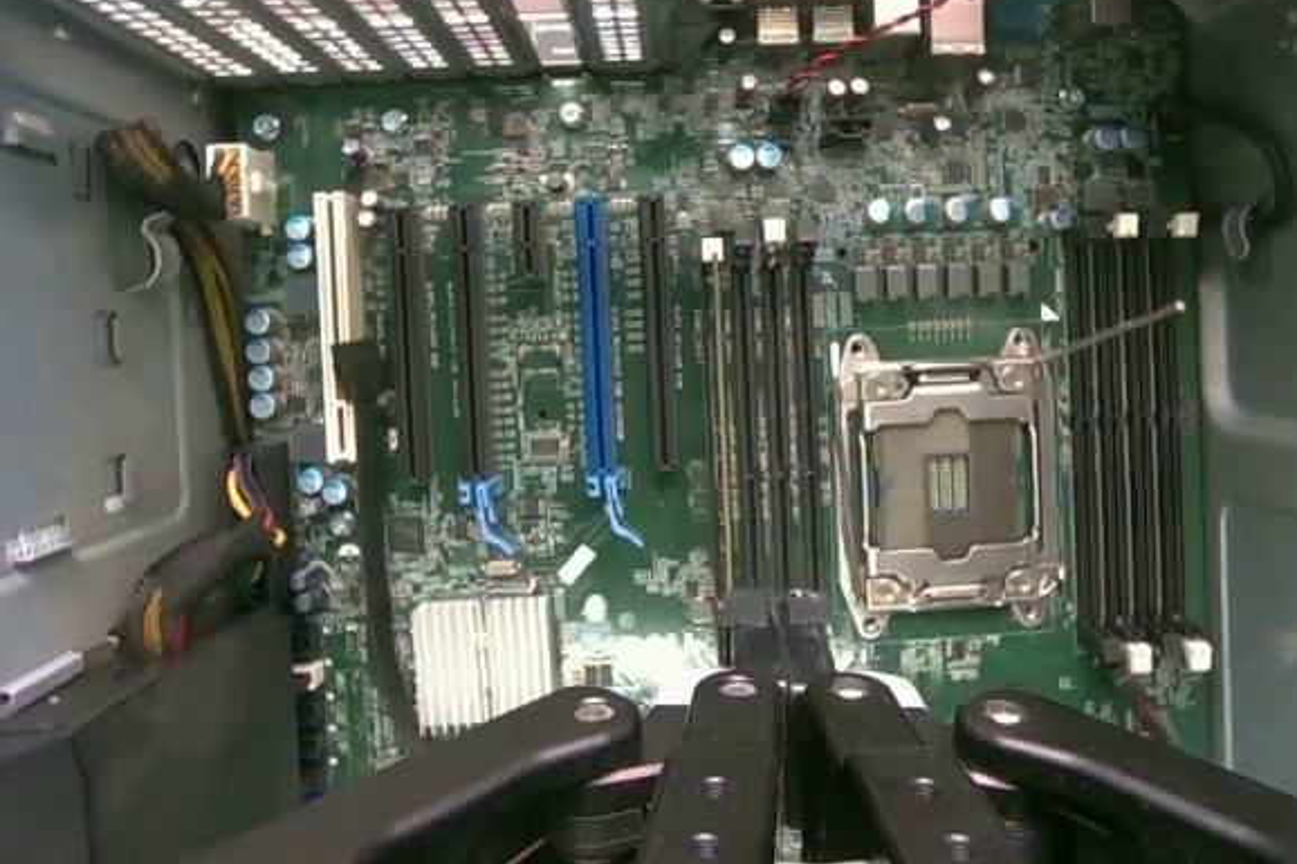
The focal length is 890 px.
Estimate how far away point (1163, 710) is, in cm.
30.5
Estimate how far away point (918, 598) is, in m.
0.296
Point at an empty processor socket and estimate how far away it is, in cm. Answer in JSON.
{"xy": [945, 483], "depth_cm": 29.8}
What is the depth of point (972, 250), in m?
0.299
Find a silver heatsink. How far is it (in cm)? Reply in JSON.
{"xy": [479, 651], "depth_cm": 28.5}
